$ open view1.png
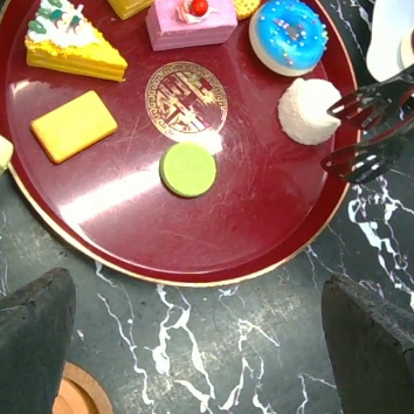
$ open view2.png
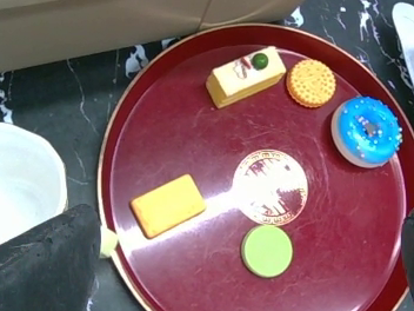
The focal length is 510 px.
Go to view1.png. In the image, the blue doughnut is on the right.
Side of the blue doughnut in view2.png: right.
